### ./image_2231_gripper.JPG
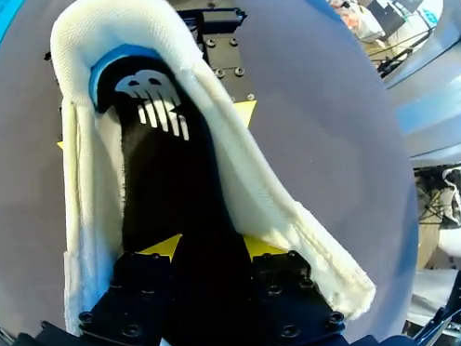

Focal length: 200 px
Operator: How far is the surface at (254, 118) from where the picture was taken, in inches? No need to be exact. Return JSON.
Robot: {"value_in": 6}
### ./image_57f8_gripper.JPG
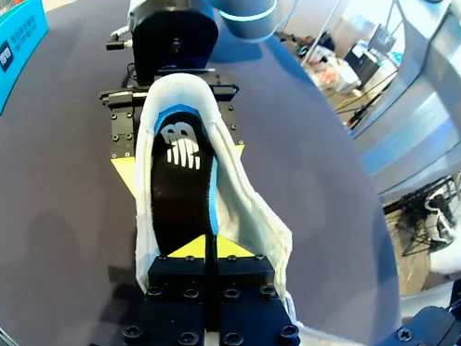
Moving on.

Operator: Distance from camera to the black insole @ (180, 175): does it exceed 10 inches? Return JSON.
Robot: {"value": false}
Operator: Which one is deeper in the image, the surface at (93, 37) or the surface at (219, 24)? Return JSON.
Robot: {"value": "surface at (219, 24)"}
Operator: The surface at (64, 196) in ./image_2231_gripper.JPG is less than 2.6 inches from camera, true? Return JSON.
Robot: {"value": false}
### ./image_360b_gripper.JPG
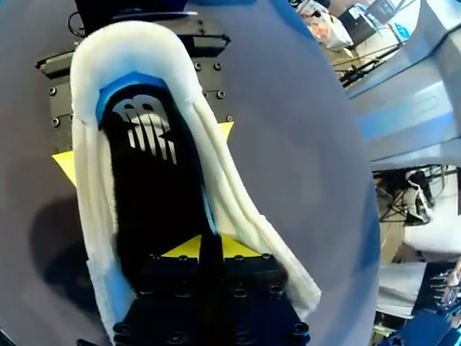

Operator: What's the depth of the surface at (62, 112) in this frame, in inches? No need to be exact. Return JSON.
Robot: {"value_in": 3}
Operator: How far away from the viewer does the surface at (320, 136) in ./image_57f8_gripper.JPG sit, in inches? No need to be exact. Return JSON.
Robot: {"value_in": 12}
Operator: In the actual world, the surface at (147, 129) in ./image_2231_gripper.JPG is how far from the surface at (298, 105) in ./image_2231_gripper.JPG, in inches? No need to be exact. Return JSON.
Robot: {"value_in": 5}
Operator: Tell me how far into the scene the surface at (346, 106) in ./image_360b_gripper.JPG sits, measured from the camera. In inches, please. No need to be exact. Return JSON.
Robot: {"value_in": 11}
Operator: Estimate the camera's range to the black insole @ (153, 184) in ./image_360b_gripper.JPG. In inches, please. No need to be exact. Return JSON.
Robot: {"value_in": 5}
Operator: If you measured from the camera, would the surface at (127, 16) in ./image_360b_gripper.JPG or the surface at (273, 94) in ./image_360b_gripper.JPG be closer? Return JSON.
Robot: {"value": "surface at (127, 16) in ./image_360b_gripper.JPG"}
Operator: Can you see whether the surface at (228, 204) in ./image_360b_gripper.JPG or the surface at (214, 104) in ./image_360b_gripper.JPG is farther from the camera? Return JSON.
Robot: {"value": "surface at (214, 104) in ./image_360b_gripper.JPG"}
